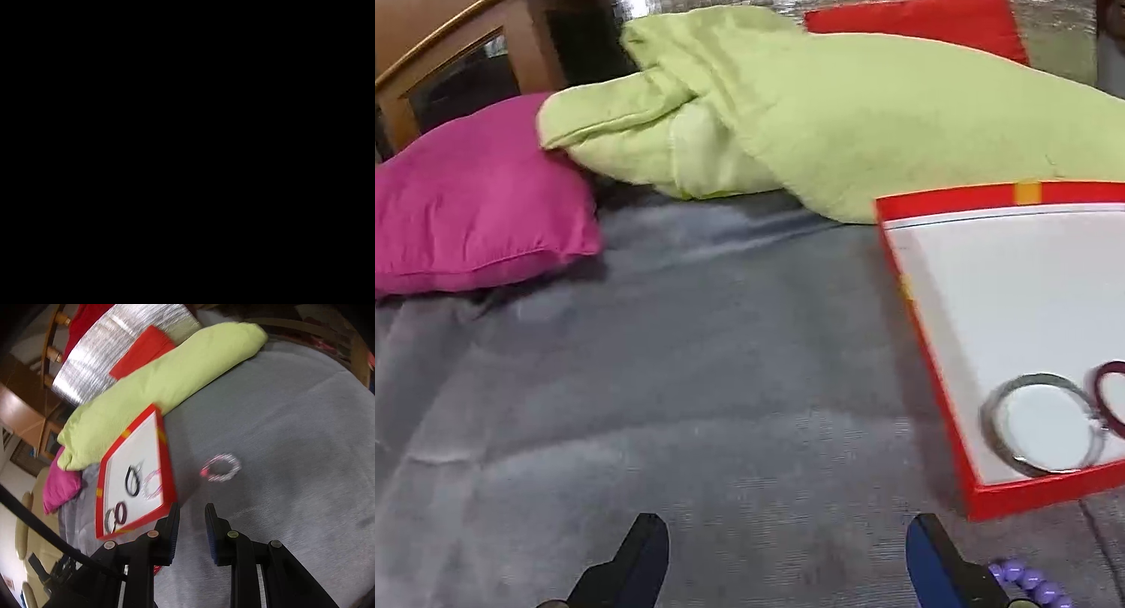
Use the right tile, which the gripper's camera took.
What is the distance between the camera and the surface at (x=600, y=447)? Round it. 25 centimetres
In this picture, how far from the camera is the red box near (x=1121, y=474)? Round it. 14 centimetres
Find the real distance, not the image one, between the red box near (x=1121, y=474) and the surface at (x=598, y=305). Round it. 41 centimetres
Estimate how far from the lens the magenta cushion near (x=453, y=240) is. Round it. 38 centimetres
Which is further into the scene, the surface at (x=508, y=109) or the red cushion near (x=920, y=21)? the red cushion near (x=920, y=21)
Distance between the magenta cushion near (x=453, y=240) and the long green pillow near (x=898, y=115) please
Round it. 41 centimetres
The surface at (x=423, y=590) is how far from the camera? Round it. 19 centimetres
